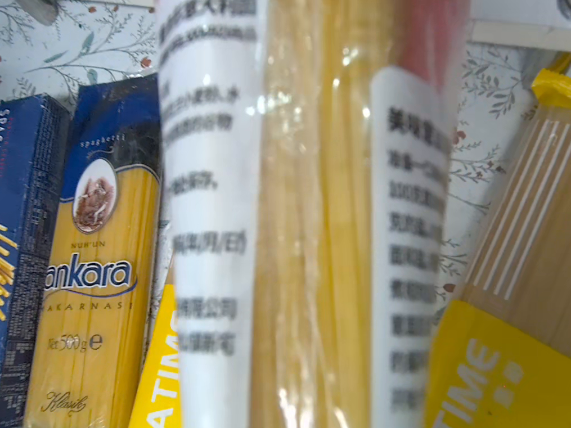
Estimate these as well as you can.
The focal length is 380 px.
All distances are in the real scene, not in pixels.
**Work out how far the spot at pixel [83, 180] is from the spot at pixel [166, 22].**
Approx. 0.272 meters.

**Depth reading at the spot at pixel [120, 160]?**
Approx. 0.297 meters.

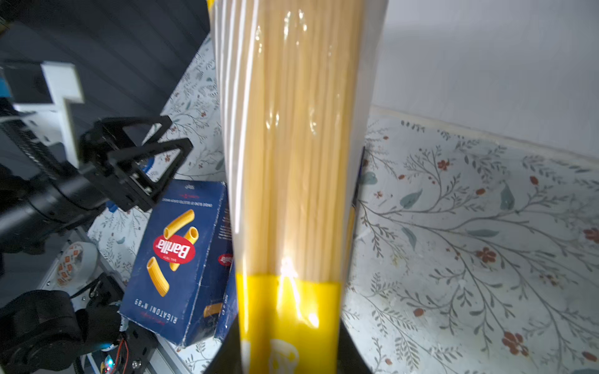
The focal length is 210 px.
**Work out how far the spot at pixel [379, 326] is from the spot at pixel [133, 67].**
Approx. 0.718 meters.

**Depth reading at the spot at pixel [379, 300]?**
Approx. 0.251 meters.

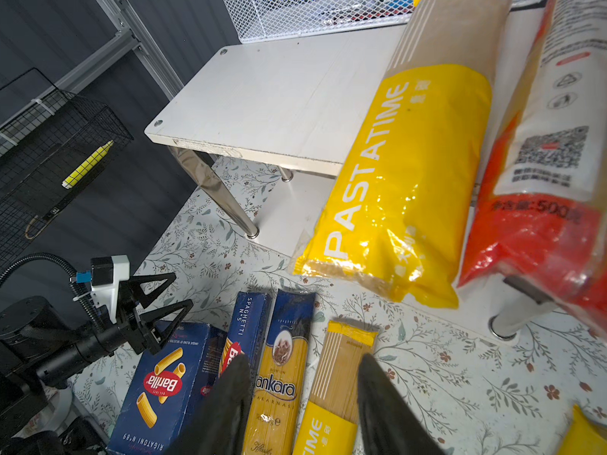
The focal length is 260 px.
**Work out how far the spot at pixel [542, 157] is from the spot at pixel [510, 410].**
Approx. 0.389 meters.

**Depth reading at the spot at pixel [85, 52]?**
Approx. 0.581 meters.

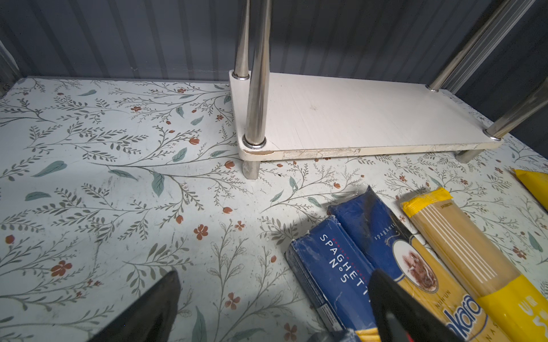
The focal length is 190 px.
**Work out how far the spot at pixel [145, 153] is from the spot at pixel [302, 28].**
Approx. 0.418 meters.

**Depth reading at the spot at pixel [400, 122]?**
Approx. 0.337 meters.

